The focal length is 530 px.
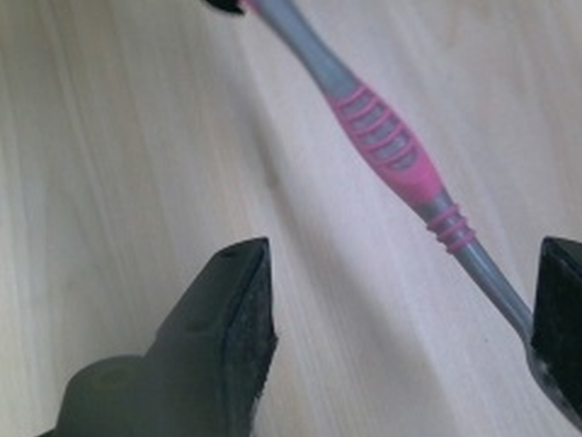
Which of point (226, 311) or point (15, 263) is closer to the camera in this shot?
point (226, 311)

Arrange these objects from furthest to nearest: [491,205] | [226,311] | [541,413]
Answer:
[491,205]
[541,413]
[226,311]

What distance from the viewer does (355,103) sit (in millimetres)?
123

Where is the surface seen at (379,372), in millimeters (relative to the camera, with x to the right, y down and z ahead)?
(32, 56, 187)

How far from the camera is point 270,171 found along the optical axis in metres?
0.209

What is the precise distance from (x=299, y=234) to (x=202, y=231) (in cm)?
3.7

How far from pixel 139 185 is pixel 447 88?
129 millimetres

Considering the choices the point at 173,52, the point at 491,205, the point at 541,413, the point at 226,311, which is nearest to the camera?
the point at 226,311

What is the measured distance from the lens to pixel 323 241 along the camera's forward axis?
0.201m

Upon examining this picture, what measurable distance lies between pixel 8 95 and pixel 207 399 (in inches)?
7.84

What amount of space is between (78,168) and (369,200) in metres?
0.113

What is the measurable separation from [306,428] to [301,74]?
0.138 metres

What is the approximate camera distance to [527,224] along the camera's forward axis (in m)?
0.196

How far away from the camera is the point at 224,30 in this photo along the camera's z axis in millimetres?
227

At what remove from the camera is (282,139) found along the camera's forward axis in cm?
21.2

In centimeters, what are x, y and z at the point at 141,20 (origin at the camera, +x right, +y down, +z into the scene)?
(-6.1, -8.2, 23.1)

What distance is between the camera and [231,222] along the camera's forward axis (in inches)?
8.08

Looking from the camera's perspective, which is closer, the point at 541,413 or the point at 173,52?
the point at 541,413

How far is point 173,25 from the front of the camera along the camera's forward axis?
0.230 metres

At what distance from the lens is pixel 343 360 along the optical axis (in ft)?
0.619

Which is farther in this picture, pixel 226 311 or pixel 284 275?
pixel 284 275

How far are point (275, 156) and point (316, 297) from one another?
5.8cm

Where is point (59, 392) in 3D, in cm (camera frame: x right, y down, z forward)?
(-8.1, 6.1, 19.3)
